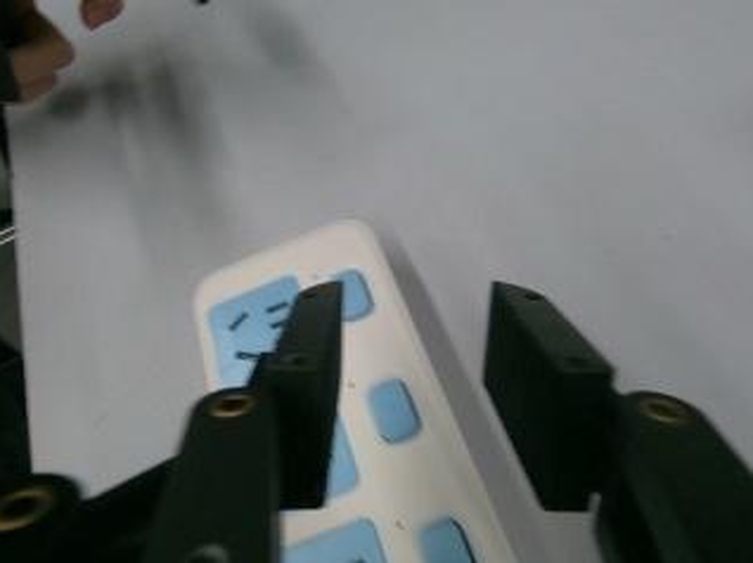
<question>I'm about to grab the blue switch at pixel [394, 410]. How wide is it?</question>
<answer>Approximately 12 mm.</answer>
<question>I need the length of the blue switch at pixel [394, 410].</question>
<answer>It's about 18 mm long.</answer>
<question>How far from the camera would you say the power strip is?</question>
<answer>About 139 mm.</answer>
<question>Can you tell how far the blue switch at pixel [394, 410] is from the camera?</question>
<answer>It's roughly 153 mm from the lens.</answer>
